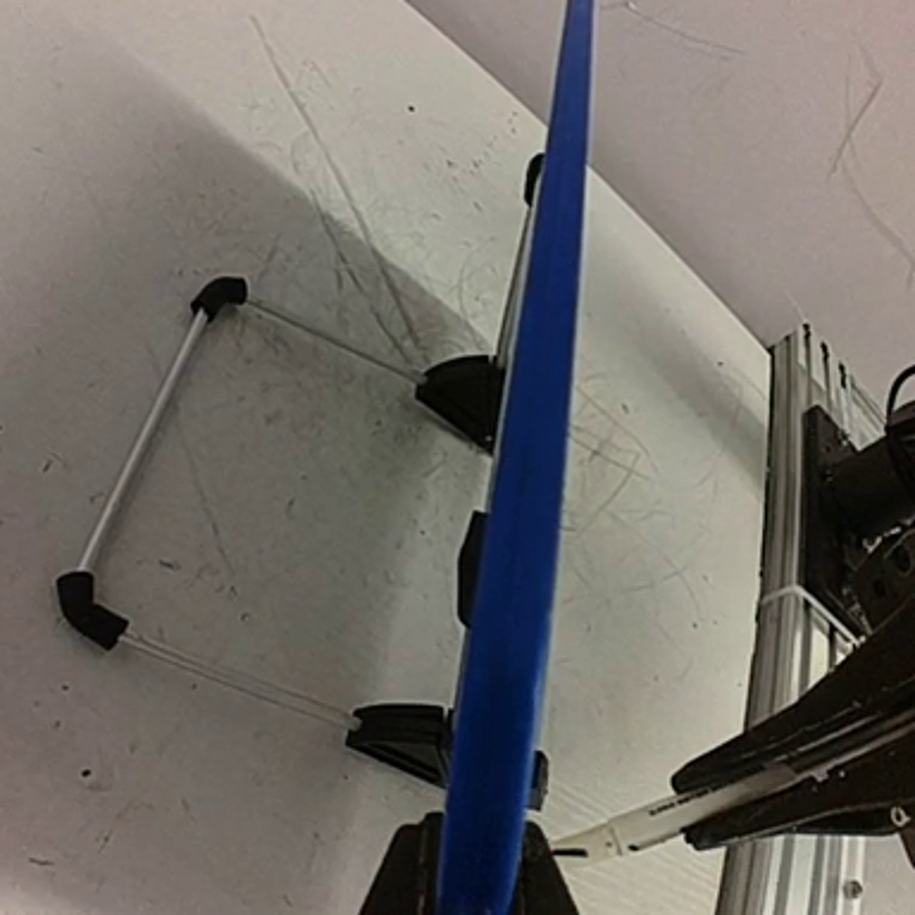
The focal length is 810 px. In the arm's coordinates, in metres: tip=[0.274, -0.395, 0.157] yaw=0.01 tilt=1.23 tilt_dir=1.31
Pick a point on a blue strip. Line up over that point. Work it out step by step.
Blue strip: at (499, 725)
Where the gripper would land: (141, 905)
Error right in the image ≈ -0.027 m (measured in the arm's xy plane; from this camera angle, the point appears right of the landing spot)
Error up in the image ≈ 0.001 m
Image right, in the arm's axes = (cos(yaw), sin(yaw)) = (cos(0.01), sin(0.01)) = (1.000, 0.010)
Image up, in the arm's axes = (-sin(yaw), cos(yaw)) = (-0.010, 1.000)
Move = error right × image right + error up × image up = -0.027 × (1.000, 0.010) + 0.001 × (-0.010, 1.000) = (-0.027, 0.001) m
Goal = tip + move = (0.274, -0.395) + (-0.027, 0.001) = (0.247, -0.394) m
Length of the move = √((-0.027)² + 0.001²) = 0.027 m
Lined up before the move (within 0.02 m)? 0.027 ≥ 0.02, so no
